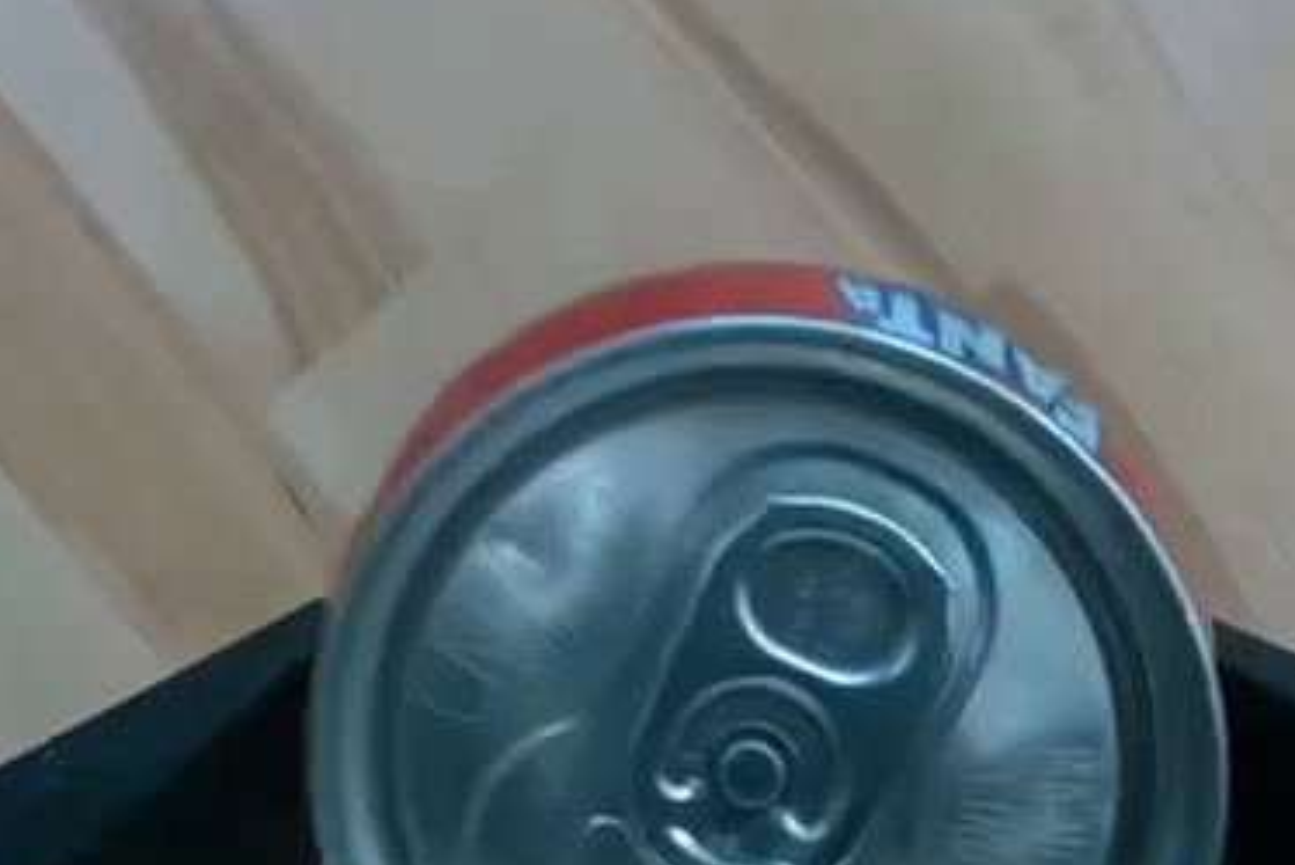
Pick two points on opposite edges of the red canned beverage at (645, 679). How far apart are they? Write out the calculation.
Actual size: about 5.4 cm
Edges: (321, 679), (1209, 679)
Size in pixels = 1209 - 321 = 888 px
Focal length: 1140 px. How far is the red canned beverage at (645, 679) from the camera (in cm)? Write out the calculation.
Depth = focal length * actual size / size in pixels = 1140 * 5.4 / 888 = 6.9 cm
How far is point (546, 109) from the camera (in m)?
0.195
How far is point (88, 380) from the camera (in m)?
0.203
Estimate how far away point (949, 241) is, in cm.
18.8
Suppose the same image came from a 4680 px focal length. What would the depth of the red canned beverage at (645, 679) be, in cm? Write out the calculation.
Depth = focal length * actual size / size in pixels = 4680 * 5.4 / 888 = 28.5 cm
